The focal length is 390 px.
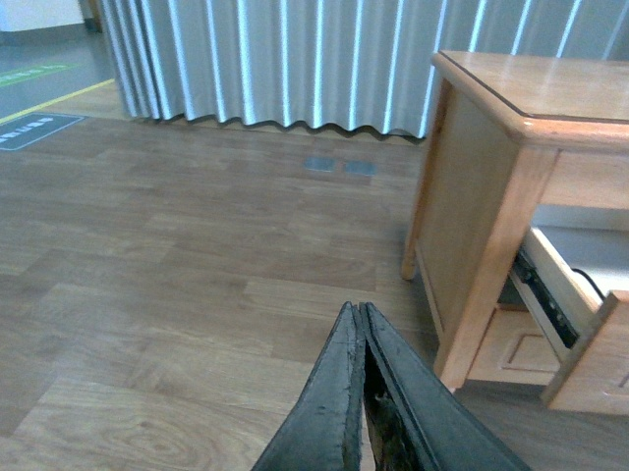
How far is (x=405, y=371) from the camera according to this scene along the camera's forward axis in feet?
0.24

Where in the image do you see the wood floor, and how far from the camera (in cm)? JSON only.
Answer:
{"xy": [178, 266], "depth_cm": 104.6}

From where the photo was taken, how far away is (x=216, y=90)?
195.5cm

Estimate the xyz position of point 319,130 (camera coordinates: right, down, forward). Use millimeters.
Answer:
(30, -577, 2063)

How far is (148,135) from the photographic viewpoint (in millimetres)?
1947

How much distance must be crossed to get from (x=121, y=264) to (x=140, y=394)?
0.44m

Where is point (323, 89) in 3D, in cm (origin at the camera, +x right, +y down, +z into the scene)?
(4.7, -73.4, 190.2)

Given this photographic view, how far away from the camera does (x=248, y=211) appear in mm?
1318

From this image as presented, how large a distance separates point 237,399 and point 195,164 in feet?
3.90

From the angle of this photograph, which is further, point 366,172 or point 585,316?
point 366,172

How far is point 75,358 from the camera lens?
77.6 centimetres

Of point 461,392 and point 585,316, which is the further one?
point 461,392

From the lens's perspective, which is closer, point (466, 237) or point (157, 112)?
point (466, 237)

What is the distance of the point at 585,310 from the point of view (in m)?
0.36

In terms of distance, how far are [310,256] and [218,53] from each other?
4.211 ft

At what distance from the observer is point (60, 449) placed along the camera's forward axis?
62.3 cm

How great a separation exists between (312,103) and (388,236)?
39.78 inches

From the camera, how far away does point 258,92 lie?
6.431ft
